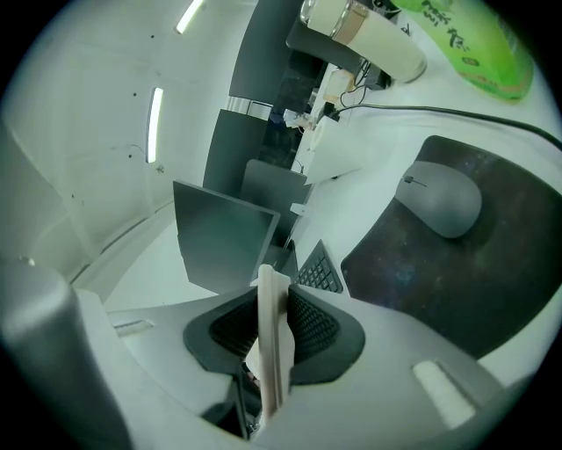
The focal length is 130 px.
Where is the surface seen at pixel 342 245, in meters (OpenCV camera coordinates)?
(0.120, 0.045, 0.244)

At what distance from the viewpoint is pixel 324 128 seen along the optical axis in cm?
21.5

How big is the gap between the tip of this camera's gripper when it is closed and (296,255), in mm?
375

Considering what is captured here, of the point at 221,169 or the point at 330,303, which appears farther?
the point at 221,169

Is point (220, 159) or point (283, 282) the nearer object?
point (283, 282)

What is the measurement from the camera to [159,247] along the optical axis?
1.812 metres

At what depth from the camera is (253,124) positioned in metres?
0.488

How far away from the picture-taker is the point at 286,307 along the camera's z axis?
10.1 centimetres

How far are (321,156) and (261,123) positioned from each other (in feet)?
1.340

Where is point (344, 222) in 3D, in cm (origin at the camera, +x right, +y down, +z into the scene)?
(13.0, 0.0, 25.6)

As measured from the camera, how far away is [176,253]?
1851mm

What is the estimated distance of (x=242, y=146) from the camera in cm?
51.2

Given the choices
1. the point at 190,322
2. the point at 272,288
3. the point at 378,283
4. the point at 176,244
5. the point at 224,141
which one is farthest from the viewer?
the point at 176,244

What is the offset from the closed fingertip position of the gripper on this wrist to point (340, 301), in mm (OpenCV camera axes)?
(45, -3, -34)

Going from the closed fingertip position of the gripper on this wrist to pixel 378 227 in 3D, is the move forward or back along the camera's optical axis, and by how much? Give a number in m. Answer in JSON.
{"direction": "forward", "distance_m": 0.064}

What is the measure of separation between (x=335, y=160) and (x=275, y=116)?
106.51 inches

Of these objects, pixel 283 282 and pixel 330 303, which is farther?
pixel 283 282

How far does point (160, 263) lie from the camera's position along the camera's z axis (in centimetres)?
161.1

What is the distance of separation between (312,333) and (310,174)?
0.337 m

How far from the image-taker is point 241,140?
50.3cm

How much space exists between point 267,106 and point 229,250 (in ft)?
11.517

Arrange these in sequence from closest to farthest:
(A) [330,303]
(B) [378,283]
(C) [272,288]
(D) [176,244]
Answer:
(A) [330,303], (C) [272,288], (B) [378,283], (D) [176,244]

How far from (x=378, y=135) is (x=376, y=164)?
0.066 m

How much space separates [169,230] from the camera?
2.176 metres

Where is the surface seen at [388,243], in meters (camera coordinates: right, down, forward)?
(0.142, 0.028, 0.146)

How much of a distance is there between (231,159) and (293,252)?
0.468 meters

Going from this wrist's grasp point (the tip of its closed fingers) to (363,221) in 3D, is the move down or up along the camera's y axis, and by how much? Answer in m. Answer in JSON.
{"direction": "up", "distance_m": 0.055}
